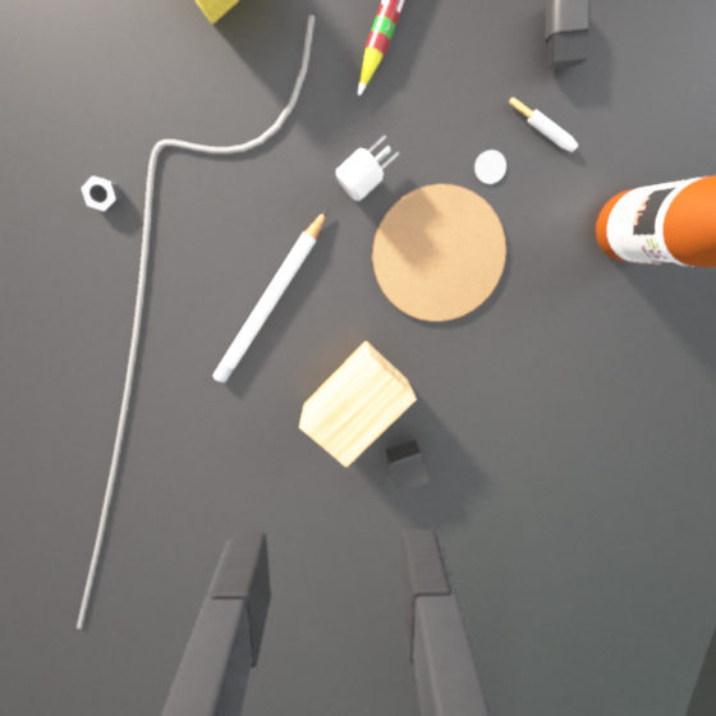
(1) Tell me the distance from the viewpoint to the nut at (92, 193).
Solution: Somewhere near 0.307 m.
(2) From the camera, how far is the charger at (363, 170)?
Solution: Approximately 0.281 m.
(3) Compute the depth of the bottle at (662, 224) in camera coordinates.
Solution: The bottle at (662, 224) sits about 0.263 m away.
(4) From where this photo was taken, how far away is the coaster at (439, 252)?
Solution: That's 0.327 m.
